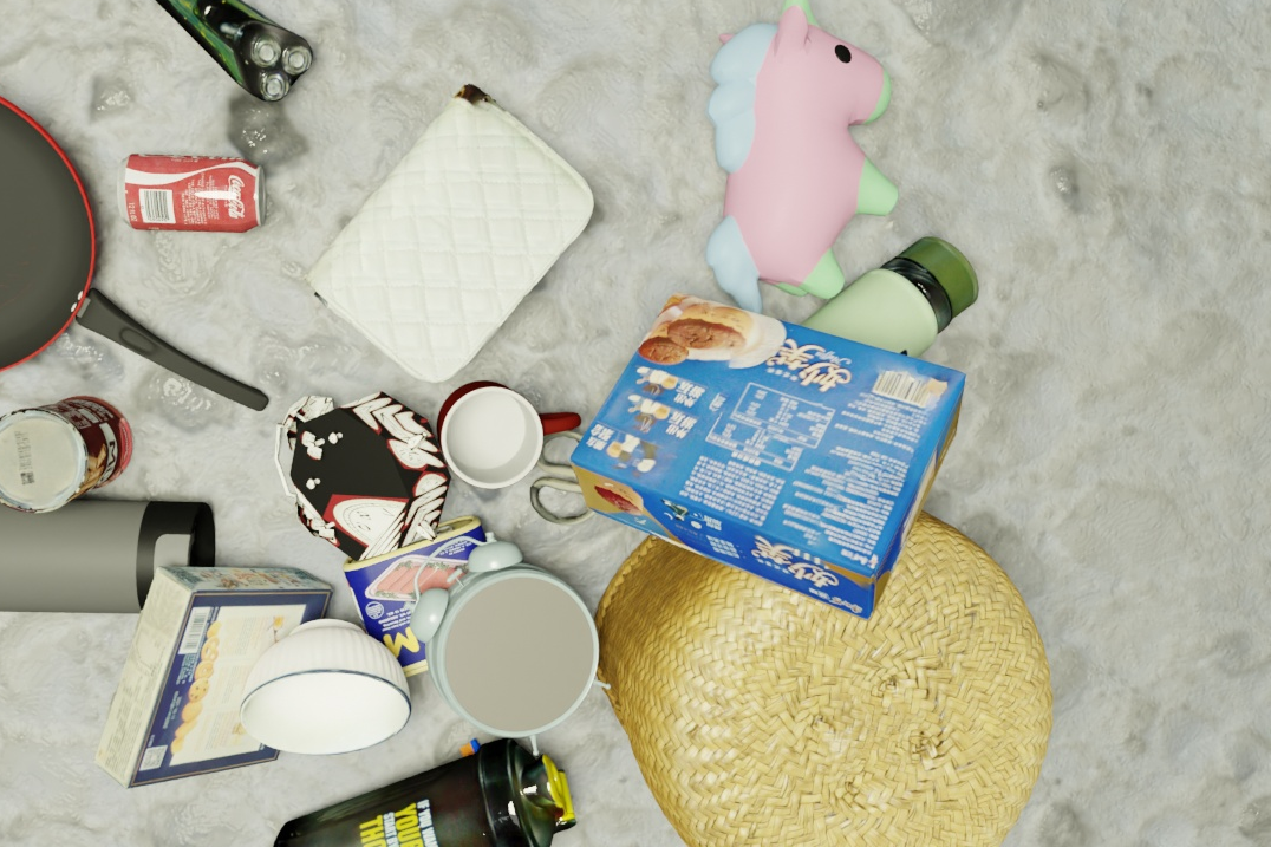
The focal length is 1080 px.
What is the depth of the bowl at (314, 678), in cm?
77.1
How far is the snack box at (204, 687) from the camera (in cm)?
77.6
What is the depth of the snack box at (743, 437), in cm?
70.8
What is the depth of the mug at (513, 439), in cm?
80.6
